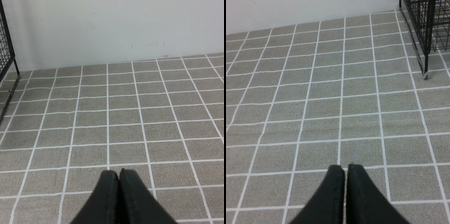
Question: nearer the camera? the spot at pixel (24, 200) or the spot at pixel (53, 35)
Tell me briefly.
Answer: The spot at pixel (24, 200), I think.

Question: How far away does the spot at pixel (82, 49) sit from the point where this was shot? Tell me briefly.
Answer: I'd estimate 57.6 centimetres.

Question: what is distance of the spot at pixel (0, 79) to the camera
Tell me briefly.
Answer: It's roughly 48.3 centimetres from the lens.

